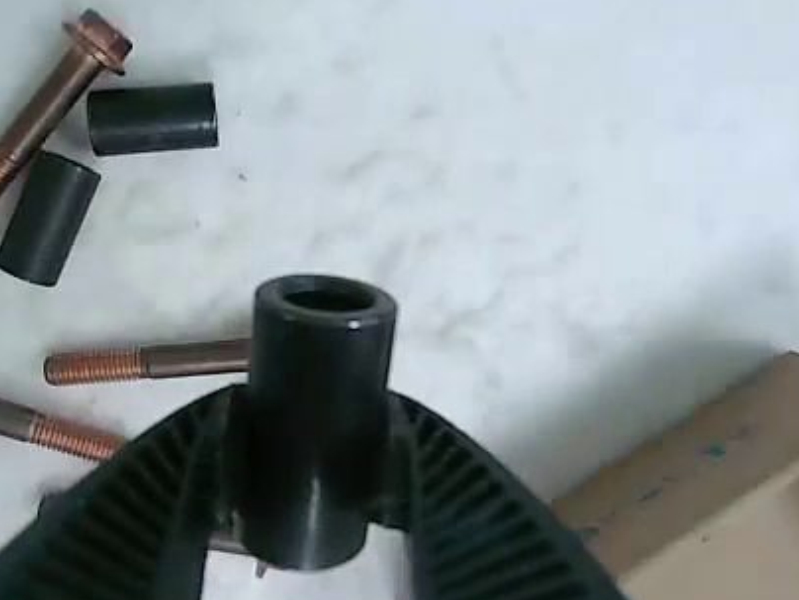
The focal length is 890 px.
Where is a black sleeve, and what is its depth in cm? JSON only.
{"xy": [321, 327], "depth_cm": 11.9}
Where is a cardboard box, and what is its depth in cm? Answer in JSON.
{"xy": [790, 535], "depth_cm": 28.8}
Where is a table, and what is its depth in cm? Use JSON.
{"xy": [532, 40], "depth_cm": 26.0}
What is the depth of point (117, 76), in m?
0.248
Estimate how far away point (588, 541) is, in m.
0.251
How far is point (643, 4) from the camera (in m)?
0.262
